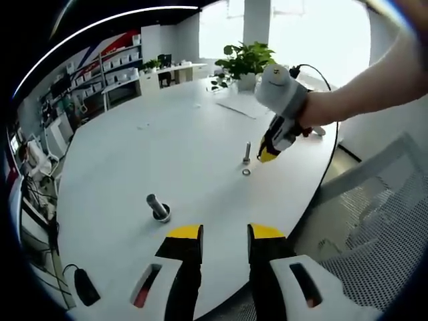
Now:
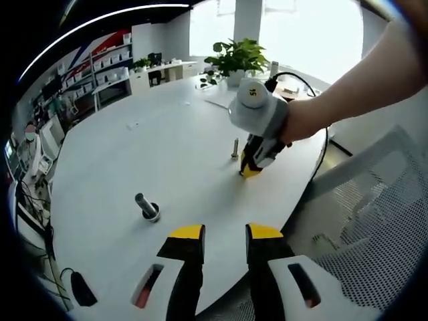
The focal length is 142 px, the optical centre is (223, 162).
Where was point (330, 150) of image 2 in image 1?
[338, 155]
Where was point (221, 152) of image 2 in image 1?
[233, 155]
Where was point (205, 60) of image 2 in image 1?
[216, 63]
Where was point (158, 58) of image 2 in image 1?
[168, 59]
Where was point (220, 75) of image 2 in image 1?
[230, 78]
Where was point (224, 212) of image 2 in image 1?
[234, 215]
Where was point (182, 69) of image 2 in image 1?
[192, 71]
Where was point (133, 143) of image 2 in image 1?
[144, 144]
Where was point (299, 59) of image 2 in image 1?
[308, 63]
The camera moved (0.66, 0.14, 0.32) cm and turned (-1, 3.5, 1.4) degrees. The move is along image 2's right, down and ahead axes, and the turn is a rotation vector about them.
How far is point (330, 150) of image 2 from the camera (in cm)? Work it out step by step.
Match in image 1: (338, 155)
Lens distortion: too large to triangulate
Estimated depth: about 171.0 cm
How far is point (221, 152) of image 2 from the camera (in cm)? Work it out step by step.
Match in image 1: (233, 155)
Lens distortion: small
Without the rotation = (233, 155) rotated by (1, -3.5, -1.4) degrees = (224, 152)
Disparity in x = 224 - 221 = 3 px, too small to triangulate
Estimated depth: about 37.4 cm
